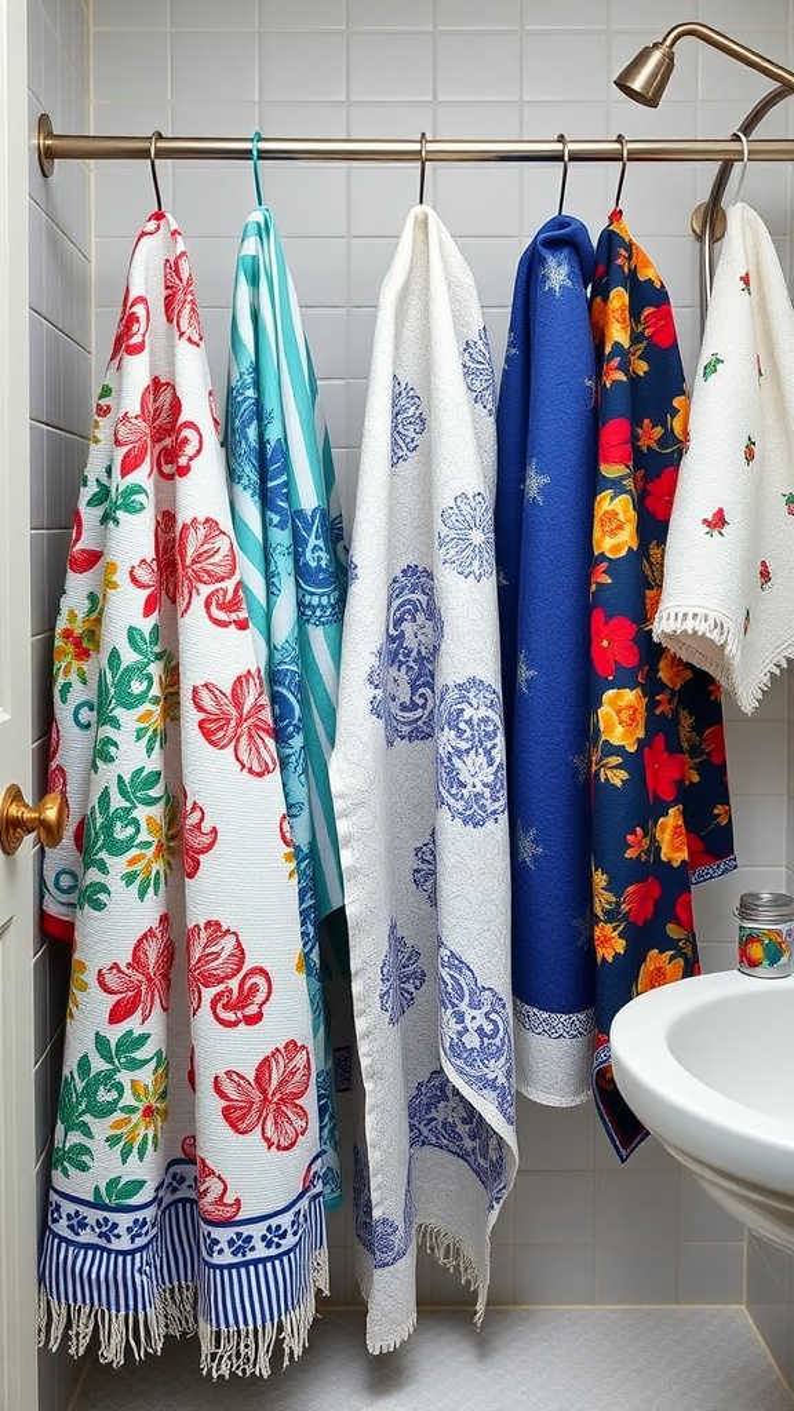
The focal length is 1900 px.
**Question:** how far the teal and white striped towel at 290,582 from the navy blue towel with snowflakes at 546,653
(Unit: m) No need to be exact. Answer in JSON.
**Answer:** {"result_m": 0.30}

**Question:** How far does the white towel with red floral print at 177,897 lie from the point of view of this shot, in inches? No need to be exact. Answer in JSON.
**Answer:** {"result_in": 86}

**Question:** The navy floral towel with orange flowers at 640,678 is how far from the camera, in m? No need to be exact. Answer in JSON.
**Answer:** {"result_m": 2.14}

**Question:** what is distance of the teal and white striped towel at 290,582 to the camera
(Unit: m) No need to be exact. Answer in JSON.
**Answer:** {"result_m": 2.16}

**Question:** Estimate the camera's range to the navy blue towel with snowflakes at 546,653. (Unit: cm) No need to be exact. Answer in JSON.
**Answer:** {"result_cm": 217}

